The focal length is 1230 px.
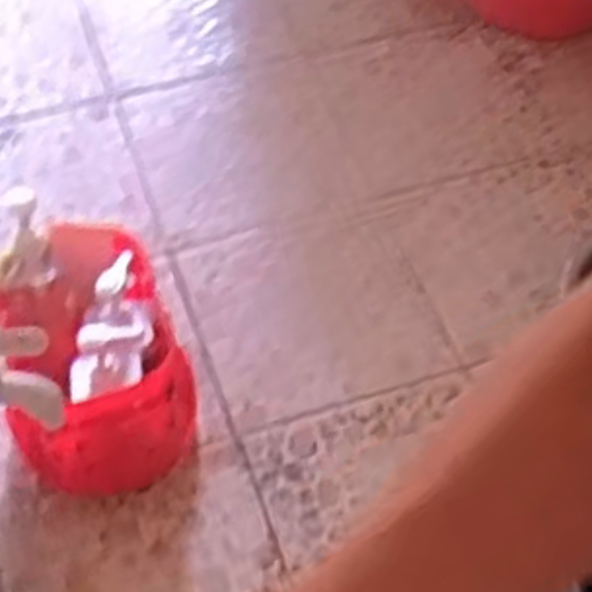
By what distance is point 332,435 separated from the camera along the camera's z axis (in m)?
1.453

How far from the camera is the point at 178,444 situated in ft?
4.596

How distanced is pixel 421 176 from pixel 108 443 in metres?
0.624

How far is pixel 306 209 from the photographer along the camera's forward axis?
5.418 feet

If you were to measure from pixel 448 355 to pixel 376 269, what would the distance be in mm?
158

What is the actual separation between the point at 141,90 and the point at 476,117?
1.583ft

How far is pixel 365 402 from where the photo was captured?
1485 millimetres

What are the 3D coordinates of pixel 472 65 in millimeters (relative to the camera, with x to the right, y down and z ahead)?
(263, -346, 1815)

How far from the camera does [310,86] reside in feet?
5.877

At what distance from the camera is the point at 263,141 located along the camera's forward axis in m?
1.738

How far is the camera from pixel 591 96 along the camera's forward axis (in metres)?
1.754

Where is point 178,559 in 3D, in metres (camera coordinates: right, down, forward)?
(-0.128, 0.288, 1.360)

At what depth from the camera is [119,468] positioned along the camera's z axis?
4.390ft

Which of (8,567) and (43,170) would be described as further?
(43,170)

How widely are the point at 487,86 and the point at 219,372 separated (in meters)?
0.613

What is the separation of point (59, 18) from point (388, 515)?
1583mm

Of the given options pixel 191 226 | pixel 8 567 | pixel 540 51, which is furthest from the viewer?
pixel 540 51

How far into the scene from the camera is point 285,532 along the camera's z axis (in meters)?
1.388

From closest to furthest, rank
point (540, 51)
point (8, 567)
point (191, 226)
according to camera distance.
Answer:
point (8, 567) → point (191, 226) → point (540, 51)

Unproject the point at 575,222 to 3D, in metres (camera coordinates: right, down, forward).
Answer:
(0.376, -0.098, 1.628)

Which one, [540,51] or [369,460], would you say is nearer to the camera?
[369,460]

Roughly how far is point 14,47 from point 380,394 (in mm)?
778

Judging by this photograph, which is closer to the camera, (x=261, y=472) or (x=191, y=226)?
(x=261, y=472)
